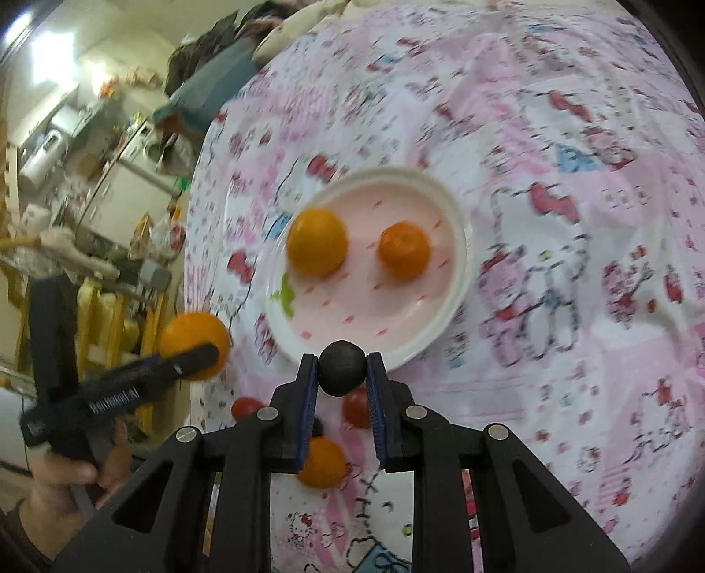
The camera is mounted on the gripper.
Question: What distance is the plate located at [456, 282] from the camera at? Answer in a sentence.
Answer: That's 17.5 cm.

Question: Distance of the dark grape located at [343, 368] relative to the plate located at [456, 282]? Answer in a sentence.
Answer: It comes to 10.7 cm.

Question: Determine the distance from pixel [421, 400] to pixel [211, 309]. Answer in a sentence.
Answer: The distance is about 25.4 cm.

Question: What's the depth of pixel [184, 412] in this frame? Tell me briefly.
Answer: About 108.9 cm from the camera.

